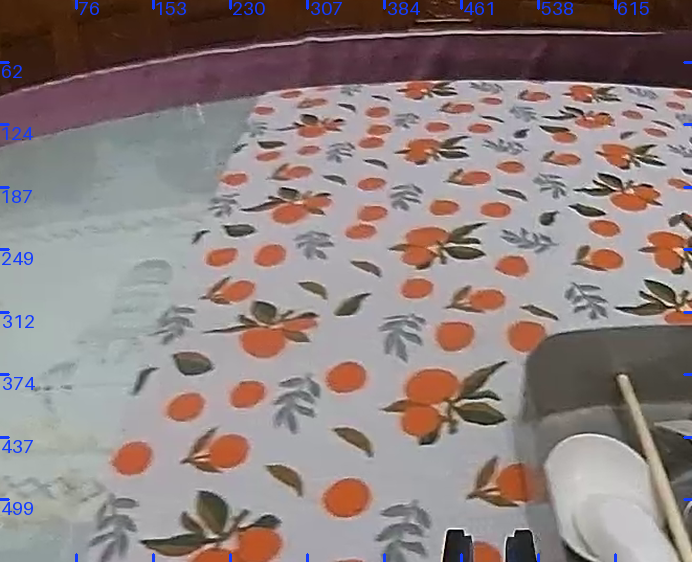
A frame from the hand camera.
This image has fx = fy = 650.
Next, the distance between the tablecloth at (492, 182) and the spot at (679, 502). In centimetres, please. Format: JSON {"value_cm": 30.5}
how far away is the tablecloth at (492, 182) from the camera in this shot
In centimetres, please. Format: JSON {"value_cm": 48.2}
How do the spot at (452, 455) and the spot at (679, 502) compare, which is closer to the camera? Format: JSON {"value": "spot at (679, 502)"}
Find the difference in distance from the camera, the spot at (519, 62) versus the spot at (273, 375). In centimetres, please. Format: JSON {"value_cm": 66.5}
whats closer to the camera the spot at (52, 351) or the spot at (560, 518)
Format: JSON {"value": "spot at (560, 518)"}
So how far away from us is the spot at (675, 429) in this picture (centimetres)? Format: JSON {"value_cm": 26.4}
